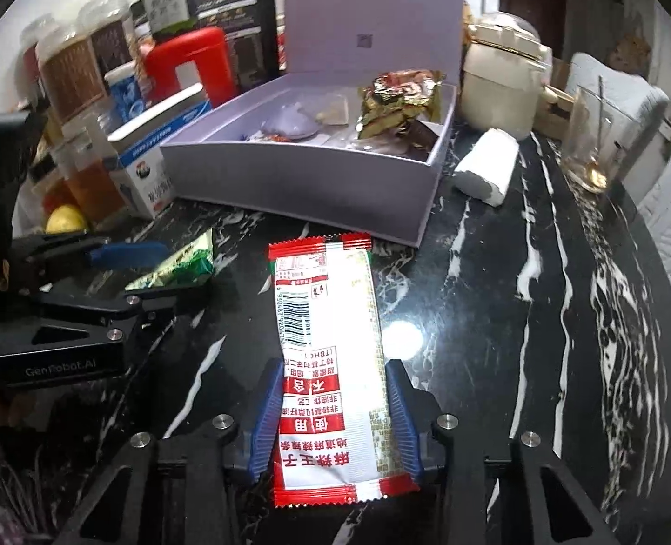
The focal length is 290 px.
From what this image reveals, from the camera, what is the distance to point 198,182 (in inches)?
8.35

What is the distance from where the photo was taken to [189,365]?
133mm

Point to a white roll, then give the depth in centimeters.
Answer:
(486, 166), 20.0 centimeters

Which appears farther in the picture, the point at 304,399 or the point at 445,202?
the point at 445,202

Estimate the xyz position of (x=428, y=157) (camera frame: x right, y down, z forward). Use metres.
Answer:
(0.081, -0.102, 0.230)

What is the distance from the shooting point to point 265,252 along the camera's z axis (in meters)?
0.182

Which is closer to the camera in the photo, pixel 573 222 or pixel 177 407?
pixel 177 407

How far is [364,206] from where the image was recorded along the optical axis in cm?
16.8

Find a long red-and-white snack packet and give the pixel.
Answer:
(330, 346)

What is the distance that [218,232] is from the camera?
0.200m

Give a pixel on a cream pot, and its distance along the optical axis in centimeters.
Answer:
[504, 85], 21.9 centimeters

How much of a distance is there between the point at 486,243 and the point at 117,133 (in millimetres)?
294

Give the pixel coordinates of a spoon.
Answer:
(597, 179)

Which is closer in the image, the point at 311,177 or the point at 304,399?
the point at 304,399

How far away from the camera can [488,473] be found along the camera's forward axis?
5.9cm

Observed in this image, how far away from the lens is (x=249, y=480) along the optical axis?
2.31 inches

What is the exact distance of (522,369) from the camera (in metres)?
0.118

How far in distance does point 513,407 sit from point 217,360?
151 millimetres

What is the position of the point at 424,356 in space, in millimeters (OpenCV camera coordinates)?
(43, 40, 129)

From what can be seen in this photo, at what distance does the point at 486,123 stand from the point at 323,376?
32.0 cm

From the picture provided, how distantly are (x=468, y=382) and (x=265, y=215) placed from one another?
17.3 cm
